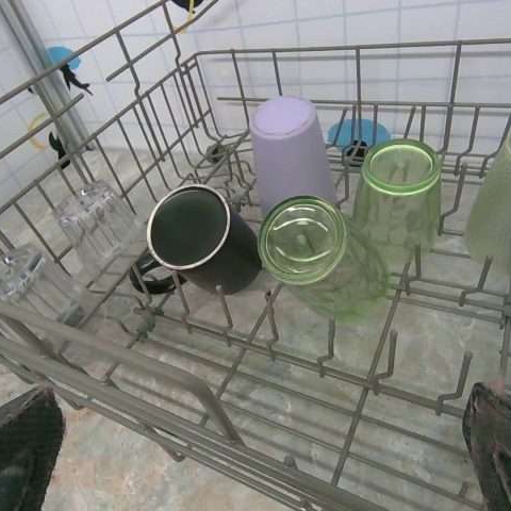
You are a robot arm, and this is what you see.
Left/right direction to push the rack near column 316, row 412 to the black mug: left.
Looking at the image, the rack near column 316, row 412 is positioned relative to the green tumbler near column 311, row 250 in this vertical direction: down.
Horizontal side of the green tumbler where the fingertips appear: left
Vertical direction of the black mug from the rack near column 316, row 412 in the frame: up
